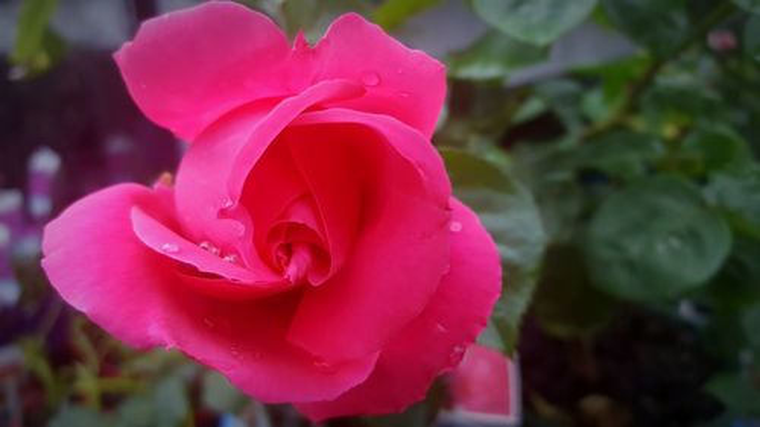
How far is the outer rose petal at pixel [174, 303] from me, looking through this camera, in centimetres? Format: JSON

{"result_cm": 20.5}

is the spot at [516, 272] more distant from the lens than the spot at [333, 245]
Format: JSON

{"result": true}

The green leaf at pixel [505, 231] and the spot at [655, 266]: which is further from the camera? Format: JSON

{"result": "spot at [655, 266]"}

